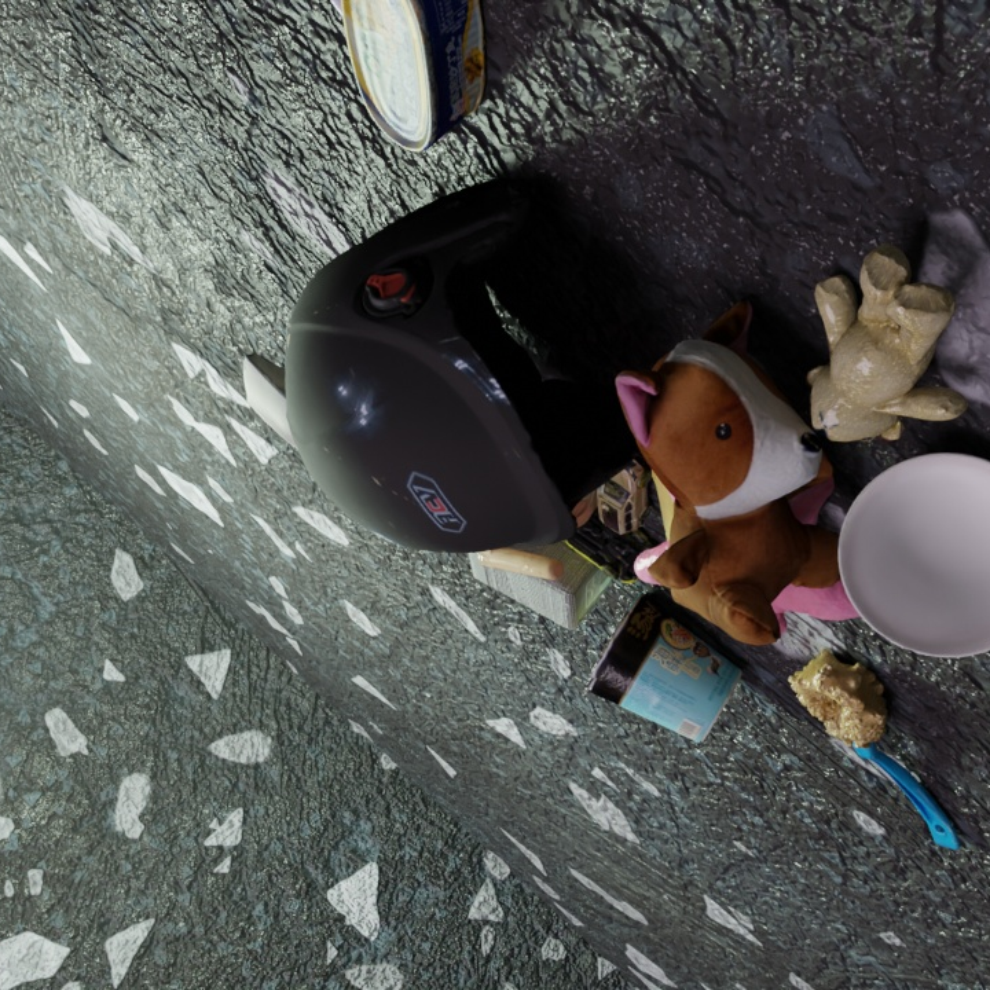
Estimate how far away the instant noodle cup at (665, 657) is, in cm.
117.7
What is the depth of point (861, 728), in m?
1.040
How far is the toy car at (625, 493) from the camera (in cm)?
103.3
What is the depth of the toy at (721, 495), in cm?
77.0
